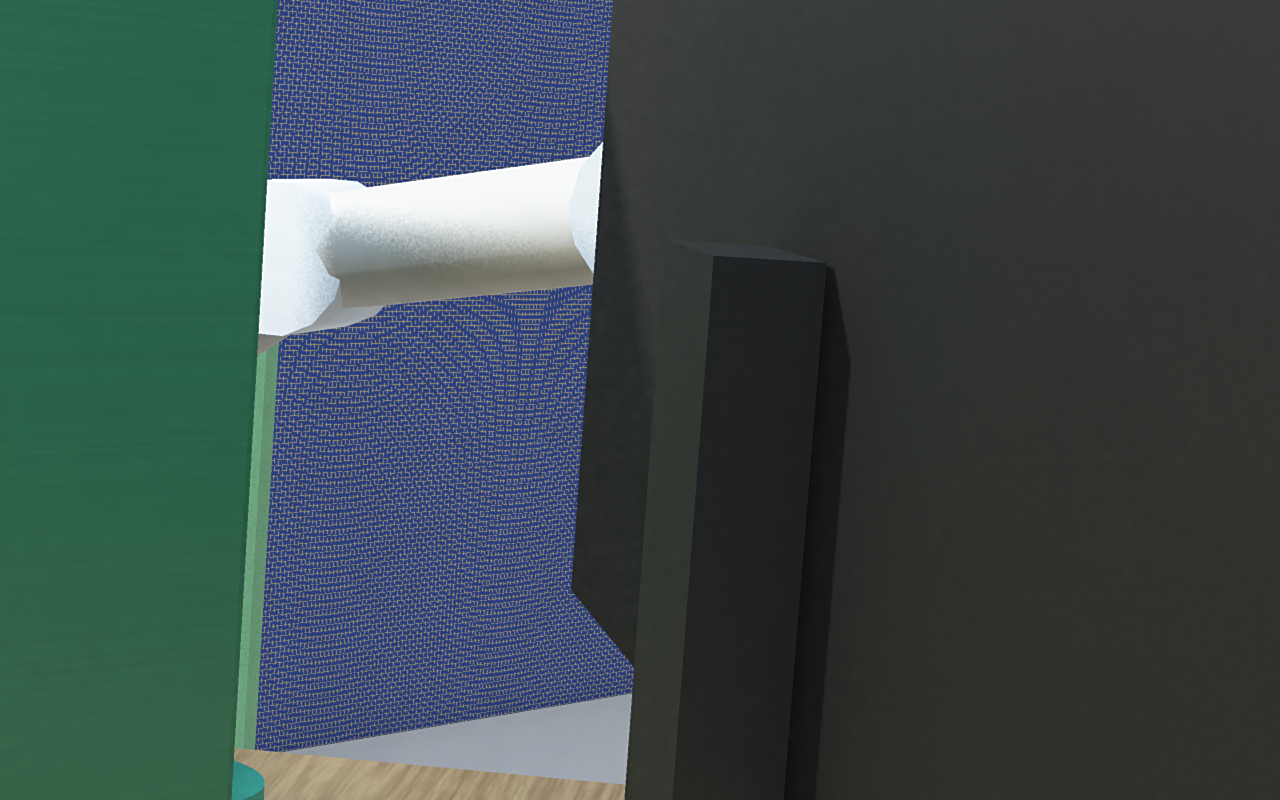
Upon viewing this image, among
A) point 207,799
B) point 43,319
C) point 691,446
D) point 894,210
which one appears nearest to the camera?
point 894,210

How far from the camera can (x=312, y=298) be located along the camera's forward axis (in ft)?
4.271

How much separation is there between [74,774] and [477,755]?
3826 mm

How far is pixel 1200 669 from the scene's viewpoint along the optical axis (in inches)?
15.04

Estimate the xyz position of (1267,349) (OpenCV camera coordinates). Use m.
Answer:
(0.083, -0.007, 0.365)

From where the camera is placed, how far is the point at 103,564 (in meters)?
0.923

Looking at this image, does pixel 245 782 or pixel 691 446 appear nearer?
pixel 691 446

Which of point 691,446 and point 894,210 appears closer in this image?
point 894,210

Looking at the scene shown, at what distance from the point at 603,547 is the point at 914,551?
1.112 feet

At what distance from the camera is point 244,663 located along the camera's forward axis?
11.192 ft

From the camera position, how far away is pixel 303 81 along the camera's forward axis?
4.491m

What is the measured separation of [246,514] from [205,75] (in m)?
0.155

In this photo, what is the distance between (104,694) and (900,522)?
0.467 m

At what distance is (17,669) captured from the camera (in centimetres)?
90.6

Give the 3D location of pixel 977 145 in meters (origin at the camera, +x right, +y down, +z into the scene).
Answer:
(0.061, -0.046, 0.496)

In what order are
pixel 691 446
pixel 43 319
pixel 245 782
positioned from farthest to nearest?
1. pixel 245 782
2. pixel 43 319
3. pixel 691 446

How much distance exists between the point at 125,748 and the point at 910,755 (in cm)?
48.2

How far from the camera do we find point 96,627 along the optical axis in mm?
925

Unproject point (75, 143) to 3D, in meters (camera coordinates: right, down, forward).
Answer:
(-0.184, -0.084, 0.895)

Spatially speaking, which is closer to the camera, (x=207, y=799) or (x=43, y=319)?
(x=43, y=319)

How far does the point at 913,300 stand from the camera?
0.531 metres

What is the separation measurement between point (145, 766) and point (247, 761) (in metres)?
0.308

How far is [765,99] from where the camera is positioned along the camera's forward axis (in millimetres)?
666
